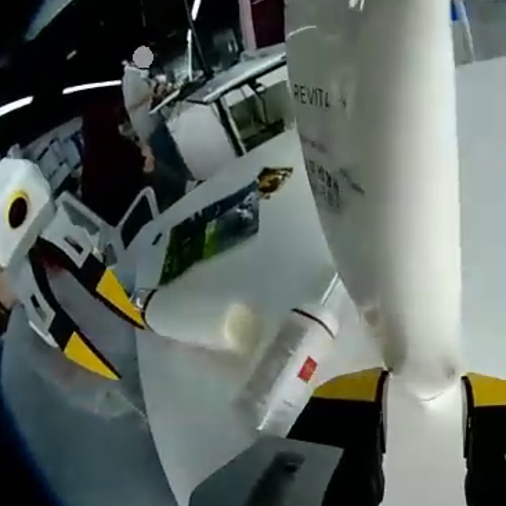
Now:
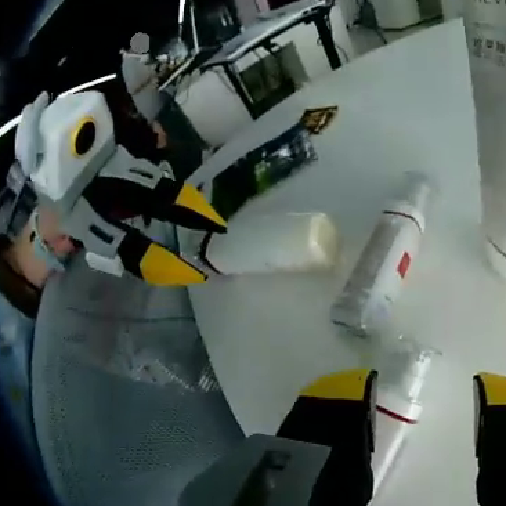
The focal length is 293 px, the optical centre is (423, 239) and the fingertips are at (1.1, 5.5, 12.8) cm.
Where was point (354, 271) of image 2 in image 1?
[255, 372]
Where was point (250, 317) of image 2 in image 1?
[180, 387]
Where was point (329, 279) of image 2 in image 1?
[243, 368]
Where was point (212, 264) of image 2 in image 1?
[151, 327]
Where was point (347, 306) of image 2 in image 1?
[246, 407]
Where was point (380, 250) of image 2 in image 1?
[282, 355]
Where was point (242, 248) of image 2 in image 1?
[179, 315]
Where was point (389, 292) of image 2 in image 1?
[288, 397]
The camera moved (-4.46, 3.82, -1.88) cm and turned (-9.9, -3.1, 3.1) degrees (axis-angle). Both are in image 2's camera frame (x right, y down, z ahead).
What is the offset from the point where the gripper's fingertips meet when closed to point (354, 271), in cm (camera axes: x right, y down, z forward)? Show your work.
In image 1: (255, 372)
Lens distortion: too large to triangulate
Depth ≈ 17.5 cm
Right of the camera = (x − centre x) × depth ÷ focal length = (354 − 423) × 17.5 ÷ 293 = -4.1 cm
Down from the camera = (y − centre y) × depth ÷ focal length = (271 − 239) × 17.5 ÷ 293 = 1.9 cm
Offset = (right, down, depth) − fingertips = (-4.1, 1.9, 17.5) − (1.1, 5.5, 12.8) = (-5.2, -3.6, 4.7) cm
Between the fingers? no
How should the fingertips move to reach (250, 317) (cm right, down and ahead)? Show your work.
In image 1: (180, 387)
Lens distortion: too large to triangulate
Depth ≈ 19.9 cm
Right of the camera ≈ -13.8 cm
Down from the camera ≈ 6.2 cm
Offset = (right, down, depth) − fingertips = (-13.8, 6.2, 19.9) − (1.1, 5.5, 12.8) = (-14.9, 0.7, 7.1) cm
Between the fingers? no
